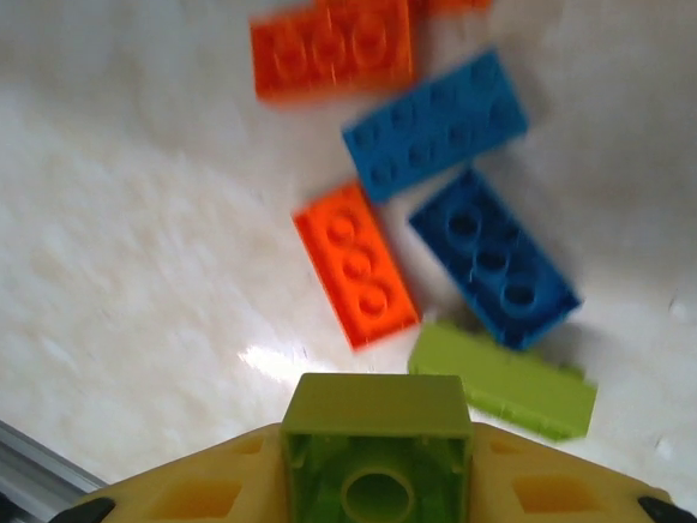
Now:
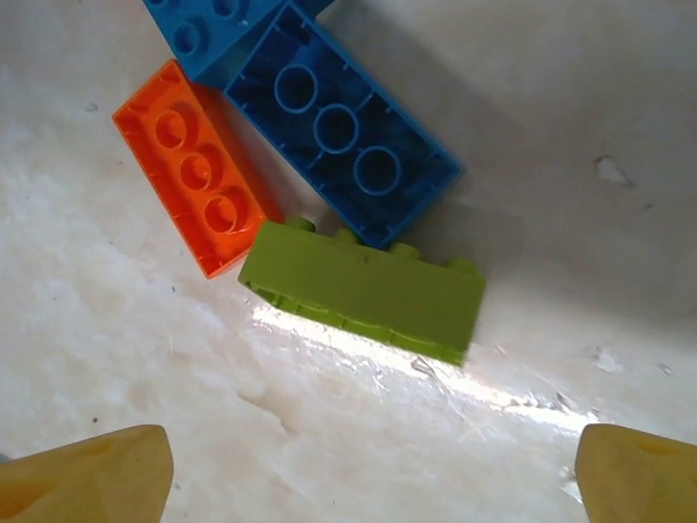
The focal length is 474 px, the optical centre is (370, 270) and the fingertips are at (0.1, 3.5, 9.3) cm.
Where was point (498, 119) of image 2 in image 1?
[602, 262]
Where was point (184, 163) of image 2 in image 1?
[345, 258]
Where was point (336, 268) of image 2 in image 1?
[486, 365]
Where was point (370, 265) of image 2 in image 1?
[511, 367]
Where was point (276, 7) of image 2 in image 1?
[454, 165]
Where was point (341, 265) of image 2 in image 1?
[490, 363]
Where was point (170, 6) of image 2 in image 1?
[369, 149]
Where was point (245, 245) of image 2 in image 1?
[388, 329]
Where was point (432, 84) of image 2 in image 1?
[554, 228]
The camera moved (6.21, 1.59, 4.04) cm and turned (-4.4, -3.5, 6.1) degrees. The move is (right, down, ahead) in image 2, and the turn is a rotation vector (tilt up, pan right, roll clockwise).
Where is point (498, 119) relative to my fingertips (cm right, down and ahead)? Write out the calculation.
In image 1: (602, 262)
Lens distortion: small
With the camera's turn undone = (602, 262) rotated by (4.4, 3.5, -6.1) degrees = (636, 197)
Disparity in x = 636 - 498 = 138 px
Pixels from centre = 636 - 370 = 266 px
Depth = (focal length · move right - pixels from centre · move ahead) / disparity = (474 · 6.21 - 266 · 4.04) / 138 = (2943.54 - 1074.64) / 138 = 1868.9 / 138 = 13.5 cm
Right of the camera = (x - centre x) · depth / focal length = (498 - 370) · 13.5 / 474 = 3.6 cm
Down from the camera = (y - centre y) · depth / focal length = (119 - 270) · 13.5 / 474 = -4.3 cm
Offset = (right, down, depth) - fingertips = (3.6, -4.3, 13.5) - (0.1, 3.5, 9.3) = (3.5, -7.8, 4.2) cm
Between the fingers? no
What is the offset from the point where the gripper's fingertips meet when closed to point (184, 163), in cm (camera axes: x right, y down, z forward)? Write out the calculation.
In image 1: (345, 258)
Lens distortion: small
With the camera's turn undone = (345, 258) rotated by (4.4, 3.5, -6.1) degrees = (371, 223)
Disparity in x = 371 - 184 = 187 px
Pixels from centre = 371 - 370 = 1 px
Depth = (focal length · move right - pixels from centre · move ahead) / disparity = (474 · 6.21 - 1 · 4.04) / 187 = (2943.54 - 4.04) / 187 = 2939.5 / 187 = 15.7 cm
Right of the camera = (x - centre x) · depth / focal length = (184 - 370) · 15.7 / 474 = -6.2 cm
Down from the camera = (y - centre y) · depth / focal length = (163 - 270) · 15.7 / 474 = -3.5 cm
Offset = (right, down, depth) - fingertips = (-6.2, -3.5, 15.7) - (0.1, 3.5, 9.3) = (-6.3, -7.0, 6.4) cm
Between the fingers? no
